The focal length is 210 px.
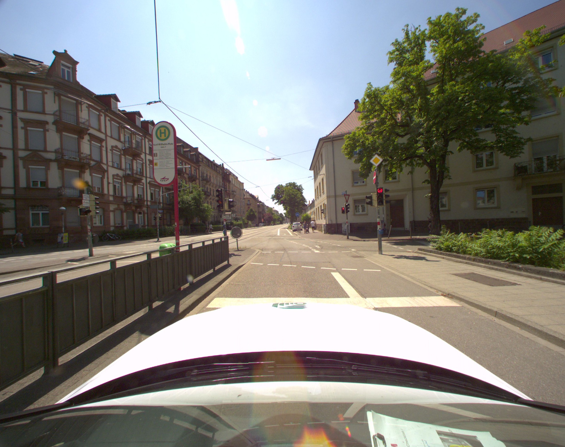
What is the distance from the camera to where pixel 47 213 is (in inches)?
814

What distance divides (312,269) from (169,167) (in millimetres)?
4986

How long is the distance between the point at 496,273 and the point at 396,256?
11.3 ft

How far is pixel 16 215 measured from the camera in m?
19.8

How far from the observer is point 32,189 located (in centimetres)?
2008

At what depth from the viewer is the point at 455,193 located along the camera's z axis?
708 inches

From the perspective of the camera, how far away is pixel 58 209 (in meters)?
20.8

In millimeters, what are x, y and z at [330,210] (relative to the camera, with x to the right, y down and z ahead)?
(4820, -1294, 23164)

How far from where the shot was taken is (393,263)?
743 cm

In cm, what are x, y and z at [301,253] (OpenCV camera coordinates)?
(73, 153, 1038)

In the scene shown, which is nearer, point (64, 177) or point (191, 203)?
point (64, 177)

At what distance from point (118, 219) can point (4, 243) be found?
30.6 ft

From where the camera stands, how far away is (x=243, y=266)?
7.56 metres

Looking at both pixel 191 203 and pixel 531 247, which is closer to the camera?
pixel 531 247

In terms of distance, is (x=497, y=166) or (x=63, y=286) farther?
(x=497, y=166)

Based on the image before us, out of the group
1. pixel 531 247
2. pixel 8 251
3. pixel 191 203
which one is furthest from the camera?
pixel 191 203

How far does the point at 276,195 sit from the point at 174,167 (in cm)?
5793

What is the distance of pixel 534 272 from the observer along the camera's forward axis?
500 cm

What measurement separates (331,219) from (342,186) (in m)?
3.76

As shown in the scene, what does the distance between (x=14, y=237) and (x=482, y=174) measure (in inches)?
1557

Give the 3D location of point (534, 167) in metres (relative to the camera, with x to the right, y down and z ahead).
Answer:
(17.95, -3.90, 15.31)

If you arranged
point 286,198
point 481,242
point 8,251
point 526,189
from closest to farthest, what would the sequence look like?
1. point 481,242
2. point 526,189
3. point 8,251
4. point 286,198

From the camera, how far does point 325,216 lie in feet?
80.9
